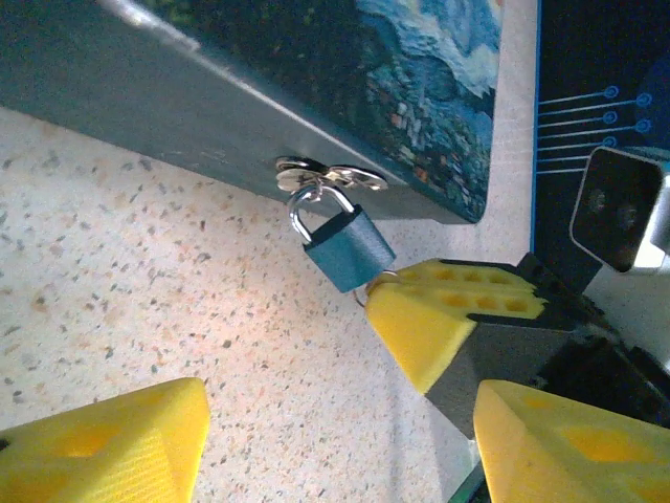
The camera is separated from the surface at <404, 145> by 121 millimeters.
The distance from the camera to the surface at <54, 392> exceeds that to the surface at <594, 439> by 44 millimeters.
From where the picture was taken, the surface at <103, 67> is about 77 millimeters away.
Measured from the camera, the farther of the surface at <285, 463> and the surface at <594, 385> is the surface at <285, 463>.
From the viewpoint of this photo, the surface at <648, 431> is 67 millimeters away.
